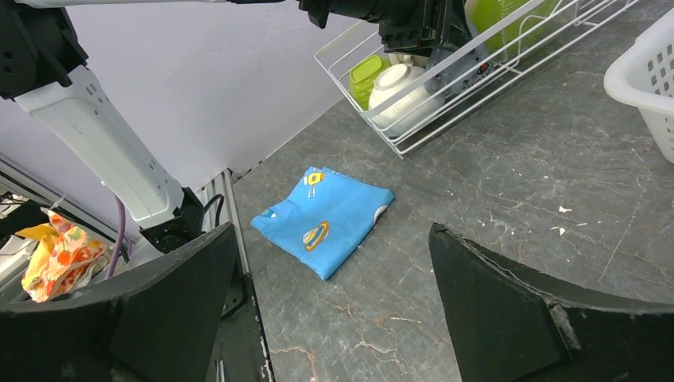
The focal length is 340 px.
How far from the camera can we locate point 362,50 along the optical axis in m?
0.701

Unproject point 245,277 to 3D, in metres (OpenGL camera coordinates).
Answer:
(-0.136, -0.128, -0.517)

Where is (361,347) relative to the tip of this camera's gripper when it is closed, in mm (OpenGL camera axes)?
(28, -143, -204)

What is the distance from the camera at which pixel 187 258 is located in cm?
10.2

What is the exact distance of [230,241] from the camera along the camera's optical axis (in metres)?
0.141

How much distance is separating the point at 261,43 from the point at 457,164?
0.481 meters

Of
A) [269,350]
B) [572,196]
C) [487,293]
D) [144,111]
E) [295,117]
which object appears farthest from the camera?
[295,117]

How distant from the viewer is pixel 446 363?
302mm

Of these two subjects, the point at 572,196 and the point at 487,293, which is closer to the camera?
the point at 487,293

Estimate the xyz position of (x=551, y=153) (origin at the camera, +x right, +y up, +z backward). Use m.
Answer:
(0.242, 0.043, -0.382)

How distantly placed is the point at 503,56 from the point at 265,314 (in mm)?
488

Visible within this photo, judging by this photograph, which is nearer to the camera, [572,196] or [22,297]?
[572,196]

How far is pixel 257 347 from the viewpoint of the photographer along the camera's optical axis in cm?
42.1

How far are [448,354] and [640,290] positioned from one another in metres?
0.157

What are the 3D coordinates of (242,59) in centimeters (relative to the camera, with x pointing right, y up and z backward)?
(-19.1, 27.2, -70.2)

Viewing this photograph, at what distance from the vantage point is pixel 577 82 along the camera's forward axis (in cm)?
42.8

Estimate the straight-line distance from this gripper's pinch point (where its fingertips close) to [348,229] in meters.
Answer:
0.307

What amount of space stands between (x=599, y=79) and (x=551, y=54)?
0.091 meters

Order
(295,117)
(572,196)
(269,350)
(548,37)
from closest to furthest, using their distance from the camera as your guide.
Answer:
(572,196) < (269,350) < (548,37) < (295,117)

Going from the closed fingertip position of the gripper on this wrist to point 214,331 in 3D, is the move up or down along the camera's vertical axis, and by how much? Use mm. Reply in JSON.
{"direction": "down", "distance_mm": 33}

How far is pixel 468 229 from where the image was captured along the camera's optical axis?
37.7 cm

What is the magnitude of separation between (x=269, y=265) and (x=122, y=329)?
17.70 inches

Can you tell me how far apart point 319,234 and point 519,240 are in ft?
0.795

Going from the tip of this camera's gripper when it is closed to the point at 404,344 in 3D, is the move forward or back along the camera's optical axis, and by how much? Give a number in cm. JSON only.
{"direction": "forward", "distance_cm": 18.3}

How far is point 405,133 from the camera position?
45.4 cm

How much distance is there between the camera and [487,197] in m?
0.390
